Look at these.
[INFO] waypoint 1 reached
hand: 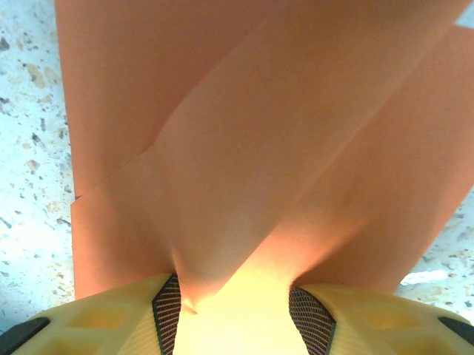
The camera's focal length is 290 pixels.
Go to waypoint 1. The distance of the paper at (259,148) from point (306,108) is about 1.4 cm.
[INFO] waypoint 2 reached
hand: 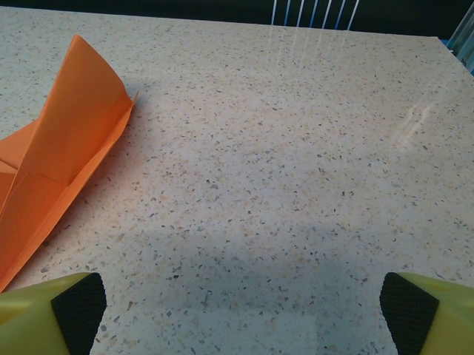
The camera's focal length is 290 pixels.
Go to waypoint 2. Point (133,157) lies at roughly 22.3 cm from the camera.
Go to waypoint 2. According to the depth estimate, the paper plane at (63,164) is 18.8 cm from the camera.
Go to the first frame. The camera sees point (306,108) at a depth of 6.1 cm.
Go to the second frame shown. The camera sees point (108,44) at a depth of 32.9 cm.
